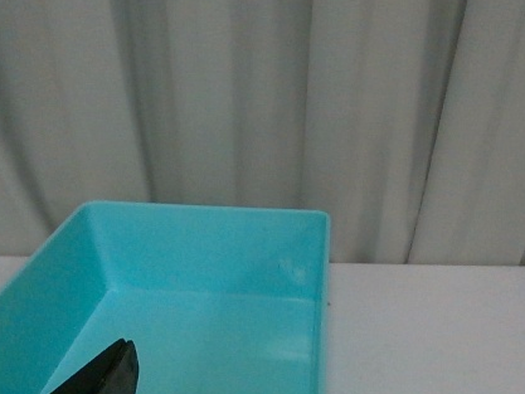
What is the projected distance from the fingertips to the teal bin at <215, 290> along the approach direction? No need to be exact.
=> 35 cm or so.
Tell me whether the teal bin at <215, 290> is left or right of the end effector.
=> Going by the photo, left.
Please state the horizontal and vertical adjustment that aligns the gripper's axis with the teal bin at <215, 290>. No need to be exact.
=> Shift 8 cm left and 24 cm down.
